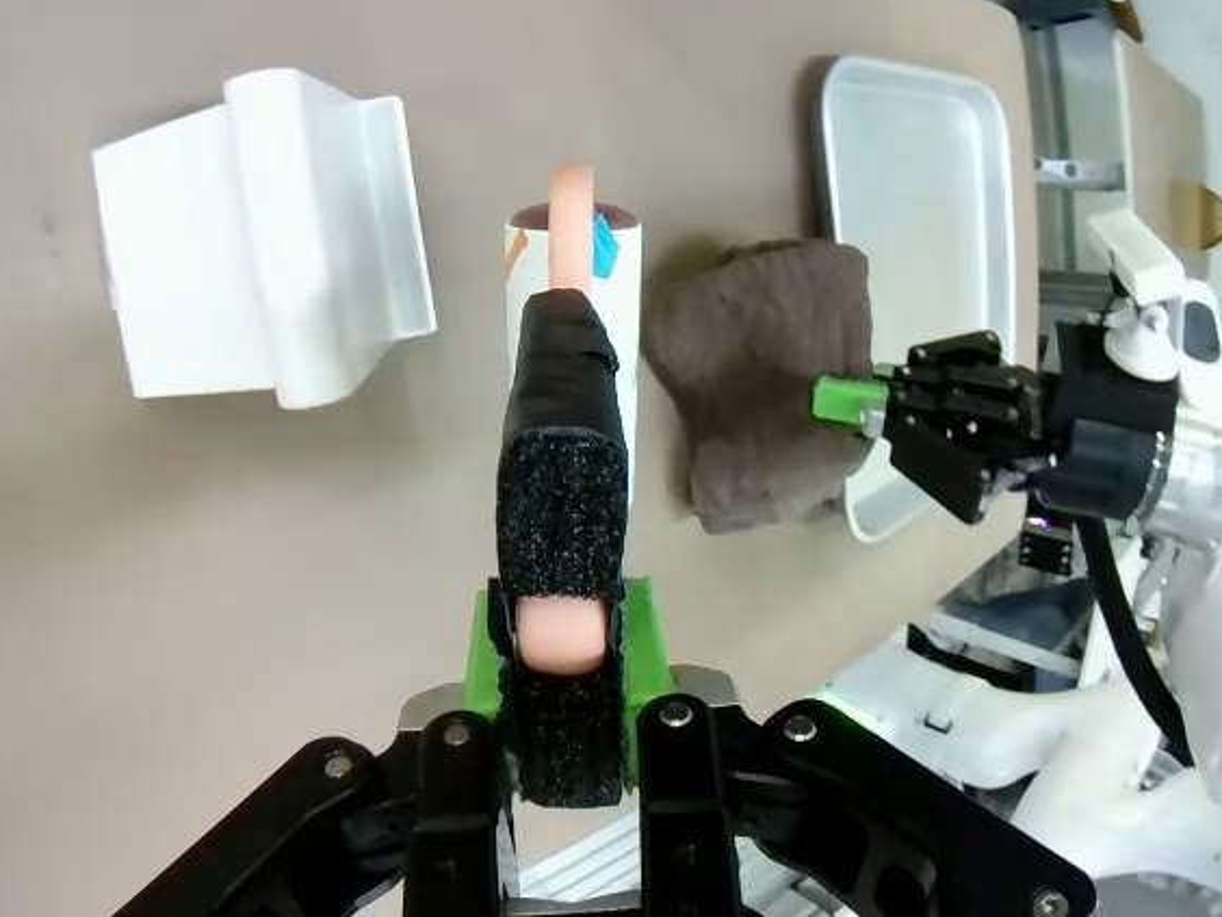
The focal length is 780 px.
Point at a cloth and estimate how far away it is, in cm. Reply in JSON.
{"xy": [744, 332], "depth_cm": 38.7}
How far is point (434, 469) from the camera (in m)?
0.382
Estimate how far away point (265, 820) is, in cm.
8.8
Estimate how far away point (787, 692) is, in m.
0.604
